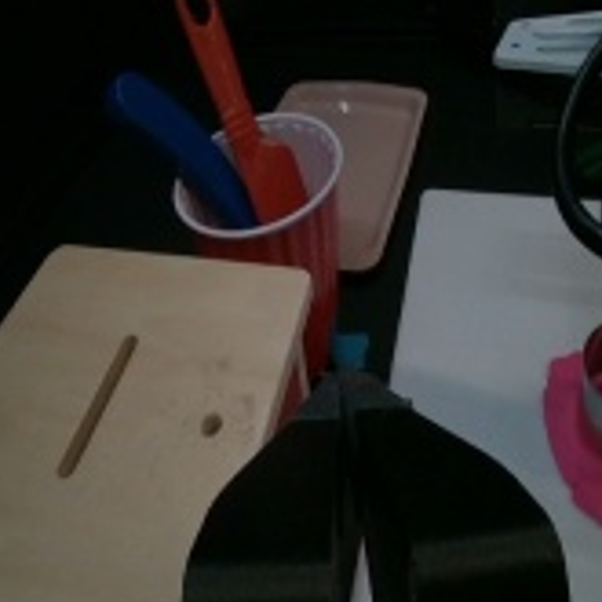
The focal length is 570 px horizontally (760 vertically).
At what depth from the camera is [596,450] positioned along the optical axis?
0.29 m

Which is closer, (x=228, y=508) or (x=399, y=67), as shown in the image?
(x=228, y=508)

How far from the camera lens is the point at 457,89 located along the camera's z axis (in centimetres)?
56.4

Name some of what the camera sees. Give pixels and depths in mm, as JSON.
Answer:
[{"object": "wooden box", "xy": [89, 450], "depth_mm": 228}]

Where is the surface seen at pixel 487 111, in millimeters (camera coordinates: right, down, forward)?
(177, -135, 534)

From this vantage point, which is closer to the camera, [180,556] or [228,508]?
[228,508]

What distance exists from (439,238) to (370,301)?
0.07 meters

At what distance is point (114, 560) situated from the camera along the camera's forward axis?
198mm

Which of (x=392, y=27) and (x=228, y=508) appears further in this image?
(x=392, y=27)

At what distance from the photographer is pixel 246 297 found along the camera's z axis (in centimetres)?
26.5

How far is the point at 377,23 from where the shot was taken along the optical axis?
26.54 inches

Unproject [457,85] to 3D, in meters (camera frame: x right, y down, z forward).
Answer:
(0.158, -0.163, 0.569)

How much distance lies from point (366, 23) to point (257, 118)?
1.211ft

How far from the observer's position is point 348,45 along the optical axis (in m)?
0.66

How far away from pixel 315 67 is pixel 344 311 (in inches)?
12.10

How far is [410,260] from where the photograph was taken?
429 millimetres

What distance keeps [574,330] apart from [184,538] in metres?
0.28

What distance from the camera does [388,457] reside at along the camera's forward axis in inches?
3.73
